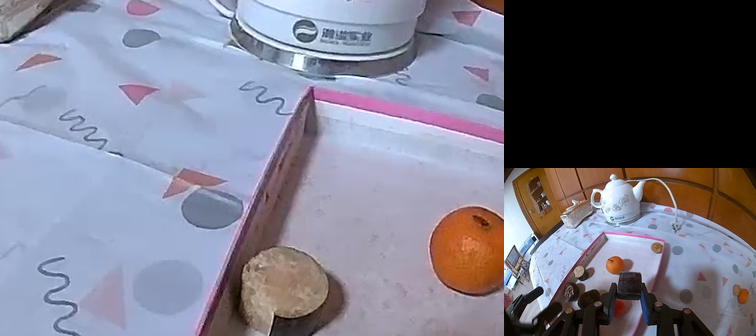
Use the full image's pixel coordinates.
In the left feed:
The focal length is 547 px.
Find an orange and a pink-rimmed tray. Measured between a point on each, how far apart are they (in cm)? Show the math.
Orange: pixel (473, 249), depth ≈ 22.8 cm
Pink-rimmed tray: pixel (243, 243), depth ≈ 21.7 cm
Offset in the image plane ≈ 9.6 cm
Depth offset = 22.8 − 21.7 = 1.1 cm
Distance = √(offset in the image plane² + depth offset²) = √(9.6² + 1.1²) = 9.7 cm
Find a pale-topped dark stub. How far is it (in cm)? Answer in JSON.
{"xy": [284, 293], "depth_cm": 20.3}
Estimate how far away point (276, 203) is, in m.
0.270
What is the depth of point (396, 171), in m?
0.309
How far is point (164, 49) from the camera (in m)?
0.379
